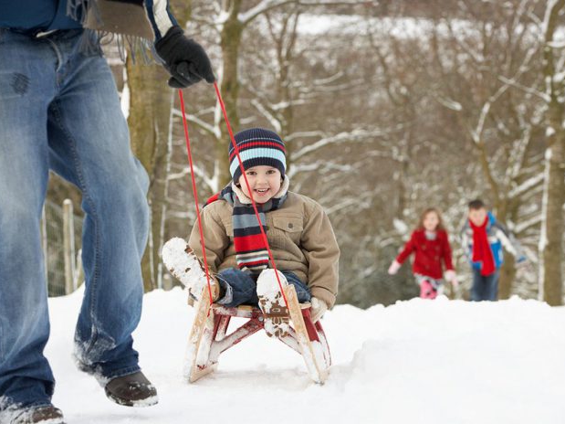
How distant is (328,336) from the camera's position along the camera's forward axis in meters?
7.62

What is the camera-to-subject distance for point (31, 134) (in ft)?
12.9

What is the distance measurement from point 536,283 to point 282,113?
1275 cm

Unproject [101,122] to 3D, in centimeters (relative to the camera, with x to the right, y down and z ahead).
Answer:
(-57, -28, 424)

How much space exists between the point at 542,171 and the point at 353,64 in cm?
717

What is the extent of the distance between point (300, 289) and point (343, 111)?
3162cm

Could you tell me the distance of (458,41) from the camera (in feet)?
102

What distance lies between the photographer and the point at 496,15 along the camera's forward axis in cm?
2926

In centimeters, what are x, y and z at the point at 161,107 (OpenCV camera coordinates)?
(-108, -93, 1209)

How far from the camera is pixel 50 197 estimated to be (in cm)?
3478

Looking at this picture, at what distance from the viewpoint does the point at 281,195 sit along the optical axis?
20.7ft

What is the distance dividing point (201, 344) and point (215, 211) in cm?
87

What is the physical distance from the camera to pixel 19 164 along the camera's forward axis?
385 centimetres

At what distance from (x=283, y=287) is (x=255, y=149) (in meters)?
1.26

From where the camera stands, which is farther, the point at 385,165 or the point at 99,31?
the point at 385,165

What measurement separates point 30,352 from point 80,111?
795 millimetres

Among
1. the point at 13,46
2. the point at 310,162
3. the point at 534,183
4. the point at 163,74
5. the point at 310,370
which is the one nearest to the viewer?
the point at 13,46

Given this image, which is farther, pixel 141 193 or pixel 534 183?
pixel 534 183

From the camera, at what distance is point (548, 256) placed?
23827 mm

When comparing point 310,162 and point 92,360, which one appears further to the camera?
point 310,162

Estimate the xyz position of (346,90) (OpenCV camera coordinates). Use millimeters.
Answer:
(1721, -3258, 36468)

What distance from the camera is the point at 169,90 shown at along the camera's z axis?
12.3 meters

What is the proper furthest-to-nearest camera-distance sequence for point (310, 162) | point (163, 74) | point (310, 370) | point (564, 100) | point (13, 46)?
1. point (310, 162)
2. point (564, 100)
3. point (163, 74)
4. point (310, 370)
5. point (13, 46)
